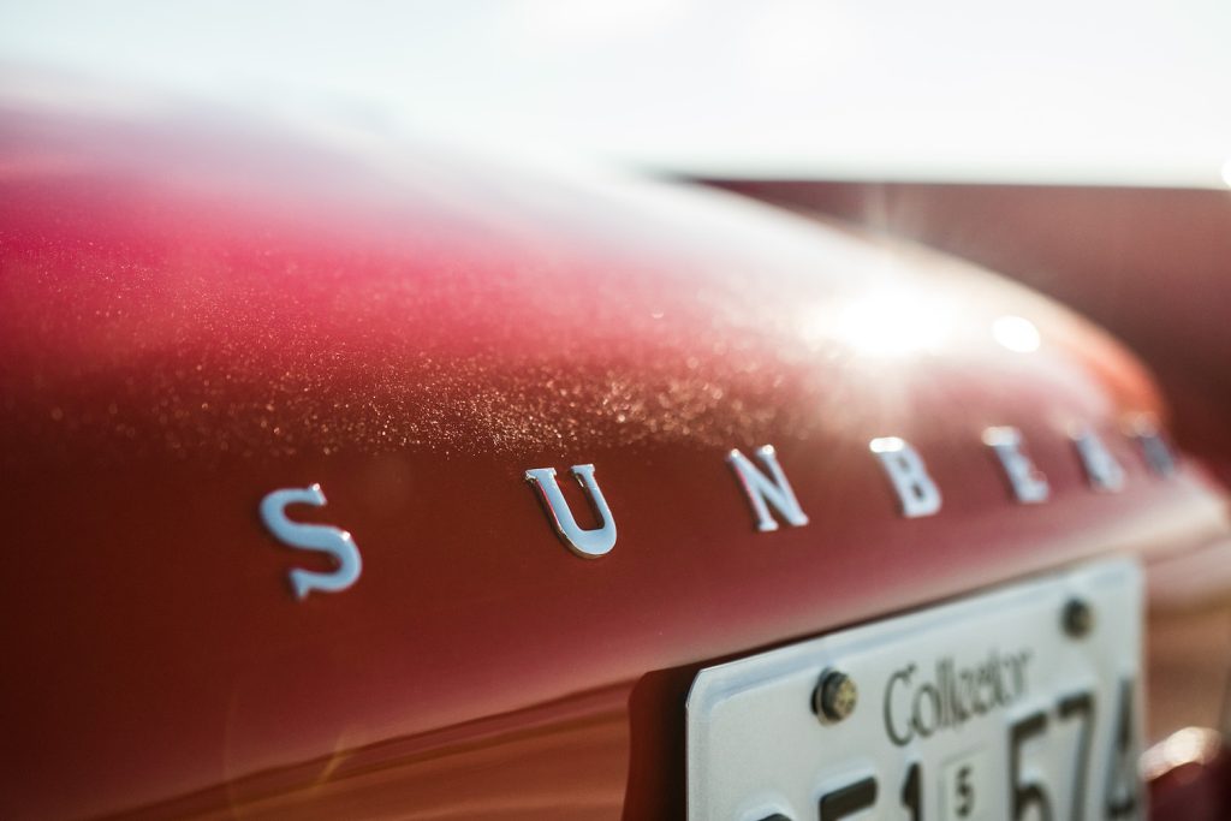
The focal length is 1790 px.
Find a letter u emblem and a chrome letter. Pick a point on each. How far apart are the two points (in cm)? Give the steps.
Letter u emblem: pixel (564, 513), depth ≈ 48.4 cm
Chrome letter: pixel (311, 541), depth ≈ 43.5 cm
Offset across the image ≈ 6.0 cm
Depth offset = 48.4 - 43.5 = 4.9 cm
Distance = √(offset across the image² + depth offset²) = √(6.0² + 4.9²) = 7.7 cm
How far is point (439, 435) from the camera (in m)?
0.474
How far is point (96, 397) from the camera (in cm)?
42.6
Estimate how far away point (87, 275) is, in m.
0.456
